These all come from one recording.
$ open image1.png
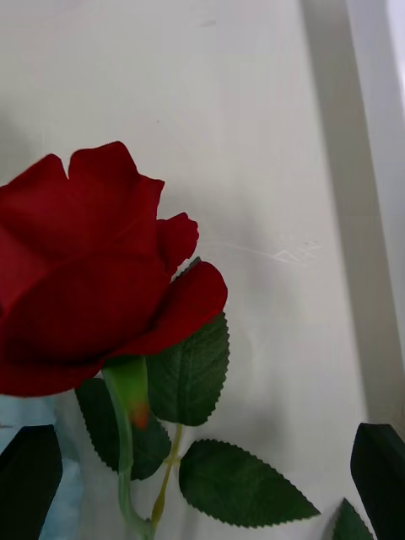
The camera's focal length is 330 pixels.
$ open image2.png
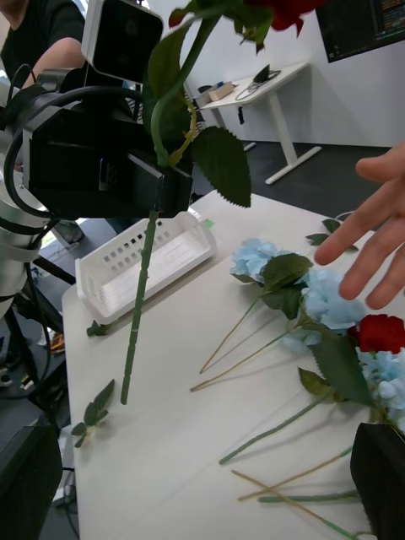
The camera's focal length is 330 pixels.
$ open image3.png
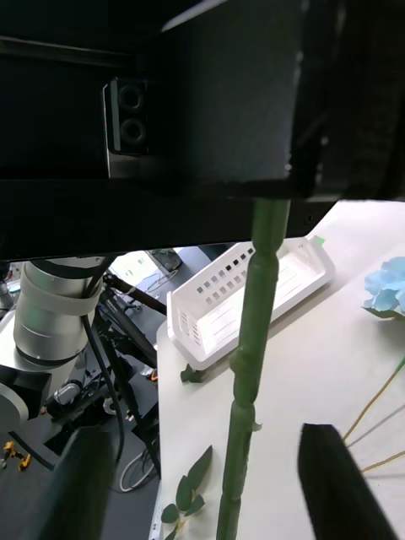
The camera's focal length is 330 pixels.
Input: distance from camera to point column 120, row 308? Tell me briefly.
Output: About 117.2 centimeters.
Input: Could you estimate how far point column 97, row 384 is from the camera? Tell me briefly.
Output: Close to 254.1 centimeters.
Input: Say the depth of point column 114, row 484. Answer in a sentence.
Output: I'd estimate 181.9 centimeters.
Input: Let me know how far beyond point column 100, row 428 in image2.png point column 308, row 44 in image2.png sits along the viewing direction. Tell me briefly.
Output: 163.8 centimeters farther.
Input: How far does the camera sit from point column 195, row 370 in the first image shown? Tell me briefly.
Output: Around 15.4 centimeters.
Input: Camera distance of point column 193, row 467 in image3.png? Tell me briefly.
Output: About 53.3 centimeters from the camera.
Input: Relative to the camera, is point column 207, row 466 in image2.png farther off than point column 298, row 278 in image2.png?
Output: No.
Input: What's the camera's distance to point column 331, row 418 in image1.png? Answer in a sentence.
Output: It's roughly 15.6 centimeters from the lens.
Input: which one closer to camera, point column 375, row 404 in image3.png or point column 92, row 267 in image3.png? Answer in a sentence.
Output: Point column 92, row 267 in image3.png is closer to the camera.
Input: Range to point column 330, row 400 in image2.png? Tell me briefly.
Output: Approximately 45.9 centimeters.
